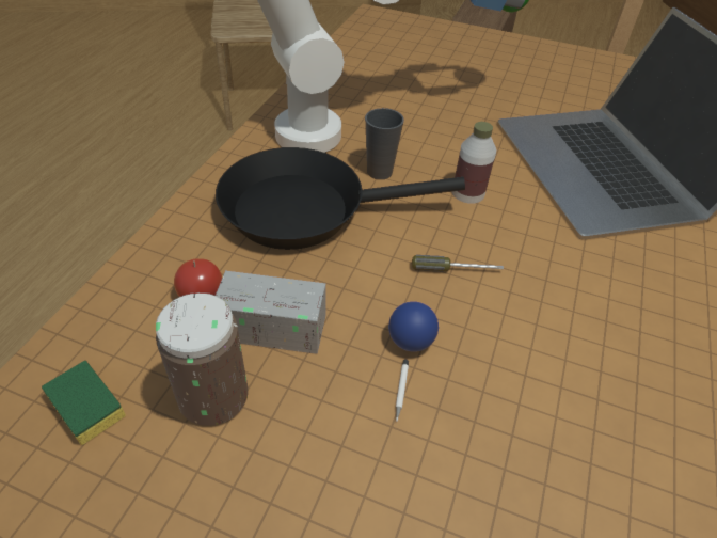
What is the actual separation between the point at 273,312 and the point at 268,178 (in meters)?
0.372

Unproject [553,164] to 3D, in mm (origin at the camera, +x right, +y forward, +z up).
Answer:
(362, 1074, 194)

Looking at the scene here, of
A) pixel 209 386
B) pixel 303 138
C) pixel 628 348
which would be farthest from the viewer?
pixel 303 138

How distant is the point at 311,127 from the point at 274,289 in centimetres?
43.1

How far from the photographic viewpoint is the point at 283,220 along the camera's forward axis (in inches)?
37.20

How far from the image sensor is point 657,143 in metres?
1.088

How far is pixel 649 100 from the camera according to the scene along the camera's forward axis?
1115 mm

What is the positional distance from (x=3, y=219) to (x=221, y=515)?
6.890ft

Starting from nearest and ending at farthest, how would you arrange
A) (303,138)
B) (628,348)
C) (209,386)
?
(209,386)
(628,348)
(303,138)

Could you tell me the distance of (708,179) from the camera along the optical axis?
3.247 feet

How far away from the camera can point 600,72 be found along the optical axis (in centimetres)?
136.6

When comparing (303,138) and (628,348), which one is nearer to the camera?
(628,348)

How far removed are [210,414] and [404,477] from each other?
23.6 centimetres

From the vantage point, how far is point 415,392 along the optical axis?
734mm

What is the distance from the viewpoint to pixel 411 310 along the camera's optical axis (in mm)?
743

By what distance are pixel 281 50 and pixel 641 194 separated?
26.76 inches

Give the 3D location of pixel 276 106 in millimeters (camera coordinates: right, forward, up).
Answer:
(-173, 1199, 341)

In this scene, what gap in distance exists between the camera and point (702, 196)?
997 mm

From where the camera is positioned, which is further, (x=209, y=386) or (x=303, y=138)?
(x=303, y=138)

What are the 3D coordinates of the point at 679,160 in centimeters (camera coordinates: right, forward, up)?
(57.8, 104.5, 19.5)

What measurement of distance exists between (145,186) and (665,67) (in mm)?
1992

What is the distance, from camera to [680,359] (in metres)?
0.791
